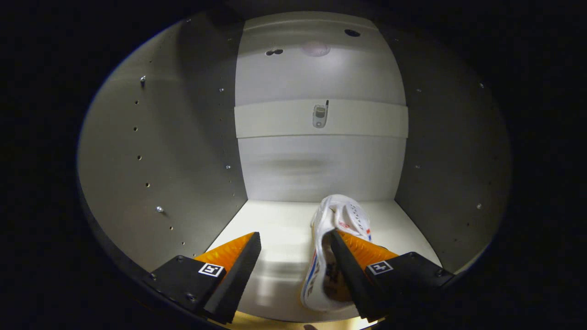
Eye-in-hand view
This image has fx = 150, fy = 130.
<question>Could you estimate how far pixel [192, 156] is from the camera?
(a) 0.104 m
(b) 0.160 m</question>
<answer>b</answer>
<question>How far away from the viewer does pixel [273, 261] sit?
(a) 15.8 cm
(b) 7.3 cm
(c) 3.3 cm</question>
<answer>a</answer>
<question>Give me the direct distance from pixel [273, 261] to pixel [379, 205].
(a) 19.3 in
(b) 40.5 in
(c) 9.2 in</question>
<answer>c</answer>
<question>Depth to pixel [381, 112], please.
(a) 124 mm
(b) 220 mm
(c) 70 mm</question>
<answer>b</answer>
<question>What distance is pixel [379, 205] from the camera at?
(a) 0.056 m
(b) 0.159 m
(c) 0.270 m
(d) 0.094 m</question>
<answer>c</answer>
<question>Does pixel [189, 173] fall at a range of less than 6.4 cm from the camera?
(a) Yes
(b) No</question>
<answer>b</answer>
